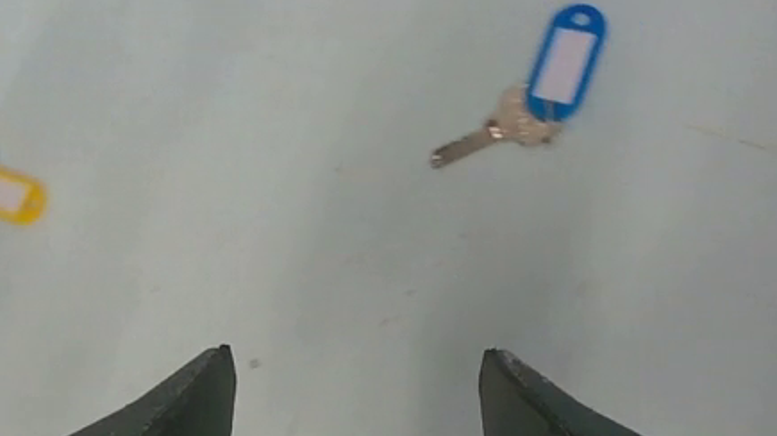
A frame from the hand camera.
width across the blue tag near 577,31 (m): 0.02
the silver key near 509,122 depth (from camera) (m): 0.27
the blue tag near 577,31 long side (m): 0.05
the blue tag near 577,31 to the yellow-tagged key near 9,197 straight line (m): 0.27
closer to viewer the yellow-tagged key near 9,197 vs the blue tag near 577,31: blue tag
